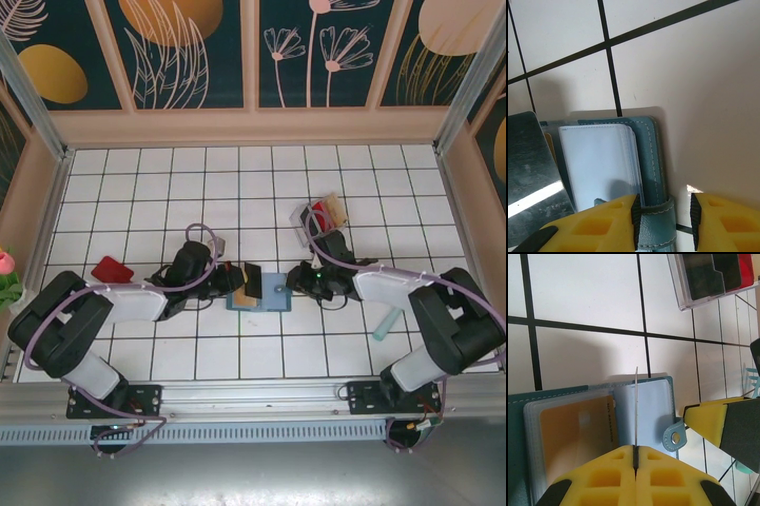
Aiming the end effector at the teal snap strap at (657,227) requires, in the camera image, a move down.
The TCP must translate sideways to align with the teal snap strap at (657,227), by 0.004 m to the left.
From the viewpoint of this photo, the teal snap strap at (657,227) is 0.098 m away.
